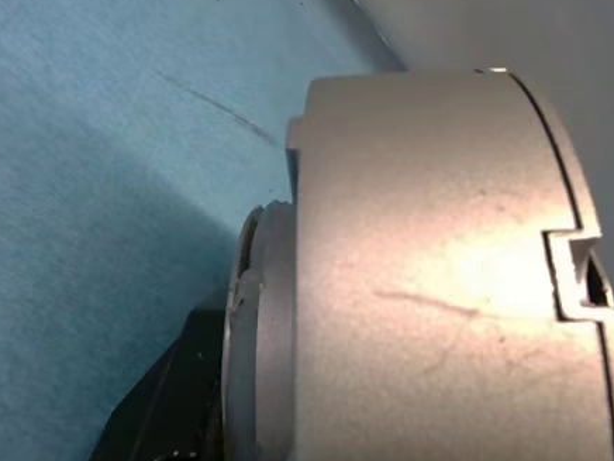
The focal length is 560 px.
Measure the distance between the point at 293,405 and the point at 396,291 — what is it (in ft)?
0.057

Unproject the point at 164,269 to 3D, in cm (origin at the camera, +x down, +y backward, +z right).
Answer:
(0.8, -11.1, -2.8)

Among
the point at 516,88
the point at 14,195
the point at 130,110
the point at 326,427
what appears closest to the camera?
the point at 326,427

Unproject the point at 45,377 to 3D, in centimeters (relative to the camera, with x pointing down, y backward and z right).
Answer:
(2.2, -8.4, -3.9)

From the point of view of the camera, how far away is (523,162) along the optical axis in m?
0.067

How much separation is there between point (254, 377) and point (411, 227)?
26 millimetres

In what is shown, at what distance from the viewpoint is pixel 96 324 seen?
0.094 meters

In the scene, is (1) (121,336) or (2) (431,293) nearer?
(2) (431,293)

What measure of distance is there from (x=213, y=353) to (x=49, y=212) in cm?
4.6

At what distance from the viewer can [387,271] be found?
61 millimetres

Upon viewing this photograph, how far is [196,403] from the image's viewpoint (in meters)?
0.067

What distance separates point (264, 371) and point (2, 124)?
0.073 m

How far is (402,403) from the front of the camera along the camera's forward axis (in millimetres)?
56

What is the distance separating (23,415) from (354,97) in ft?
0.209

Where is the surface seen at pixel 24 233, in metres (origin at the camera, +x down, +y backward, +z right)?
(0.001, -0.095, -0.047)

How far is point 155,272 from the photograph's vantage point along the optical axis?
0.109m

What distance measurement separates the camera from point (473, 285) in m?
0.060

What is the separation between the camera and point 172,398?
6.9 cm

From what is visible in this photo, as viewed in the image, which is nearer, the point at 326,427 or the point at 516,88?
the point at 326,427

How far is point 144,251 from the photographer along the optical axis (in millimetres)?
110

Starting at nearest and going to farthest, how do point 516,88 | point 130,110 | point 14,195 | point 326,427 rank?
point 326,427, point 516,88, point 14,195, point 130,110

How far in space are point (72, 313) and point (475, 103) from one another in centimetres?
7.1
